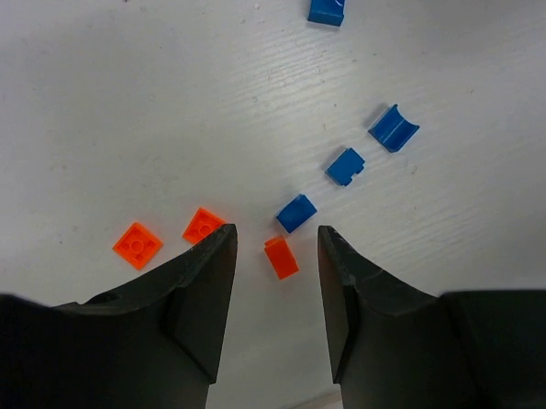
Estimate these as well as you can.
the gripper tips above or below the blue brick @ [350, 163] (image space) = below
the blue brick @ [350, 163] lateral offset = 0.031 metres right
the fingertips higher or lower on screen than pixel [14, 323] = higher
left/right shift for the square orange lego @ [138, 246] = 0.067 metres left
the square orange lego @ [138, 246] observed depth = 0.164 metres
